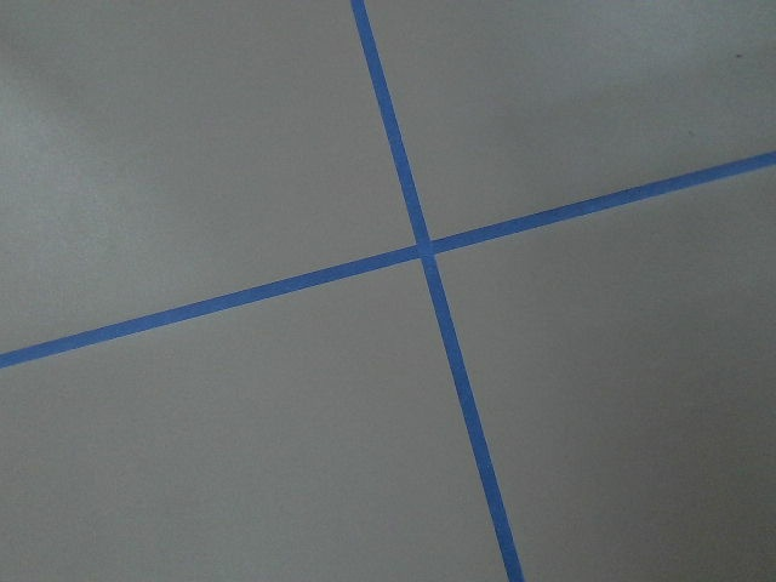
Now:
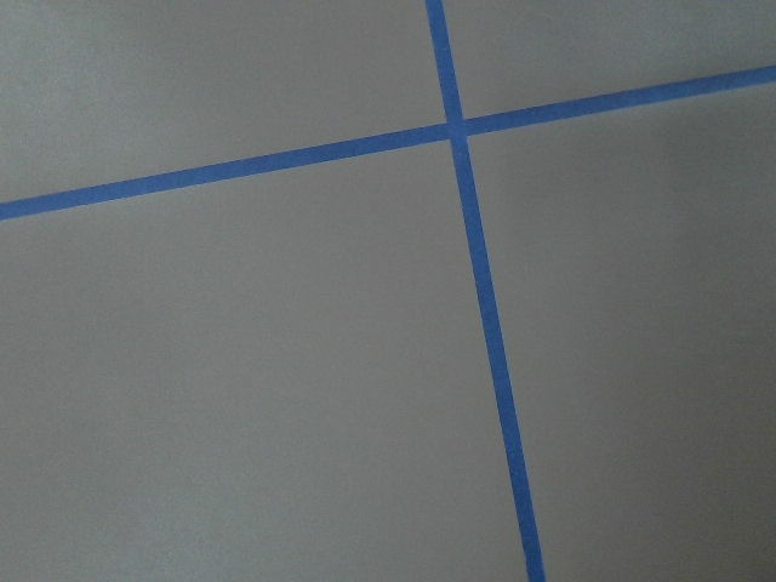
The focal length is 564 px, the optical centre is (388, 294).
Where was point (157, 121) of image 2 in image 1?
[175, 264]
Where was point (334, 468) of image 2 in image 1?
[341, 557]
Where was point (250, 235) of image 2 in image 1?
[257, 353]
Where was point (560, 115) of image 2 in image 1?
[511, 231]
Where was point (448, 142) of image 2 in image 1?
[418, 260]
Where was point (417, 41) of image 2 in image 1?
[386, 181]
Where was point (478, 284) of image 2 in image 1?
[455, 379]
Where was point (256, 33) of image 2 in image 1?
[254, 186]
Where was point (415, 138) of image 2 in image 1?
[391, 260]
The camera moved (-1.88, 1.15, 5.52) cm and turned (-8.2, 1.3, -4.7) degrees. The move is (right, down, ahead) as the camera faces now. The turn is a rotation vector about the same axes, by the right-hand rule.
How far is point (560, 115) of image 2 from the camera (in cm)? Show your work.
Same point in image 1: (511, 231)
Lens distortion: small
Without the rotation = (511, 231) rotated by (8.2, -1.3, 4.7) degrees = (509, 158)
Parallax in x = 509 − 560 = -51 px
Pixels from centre = 509 − 388 = 121 px
Depth = (focal length × move right − pixels from centre × move ahead) ÷ parallax = (564 × (-1.88) − 121 × 5.52) ÷ (-51) = (-1060.32 − 667.92) ÷ (-51) = -1728.24 ÷ (-51) = 33.9 cm
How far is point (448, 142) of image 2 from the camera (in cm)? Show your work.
Same point in image 1: (418, 260)
Lens distortion: small
Without the rotation = (418, 260) rotated by (8.2, -1.3, 4.7) degrees = (412, 180)
Parallax in y = 180 − 142 = 38 px
Pixels from centre = 180 − 294 = -114 px
Depth = (focal length × move down − pixels from centre × move ahead) ÷ parallax = (564 × 1.15 − (-114) × 5.52) ÷ 38 = (648.6 − (-629.28)) ÷ 38 = 1277.88 ÷ 38 = 33.6 cm
